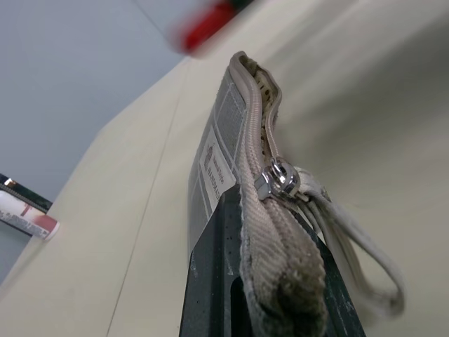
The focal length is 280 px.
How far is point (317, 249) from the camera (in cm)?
6.3
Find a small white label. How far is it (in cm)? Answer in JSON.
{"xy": [217, 173], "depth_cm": 13.5}
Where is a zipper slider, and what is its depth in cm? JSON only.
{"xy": [278, 182], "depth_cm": 6.9}
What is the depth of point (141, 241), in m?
0.266
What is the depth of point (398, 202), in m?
0.126
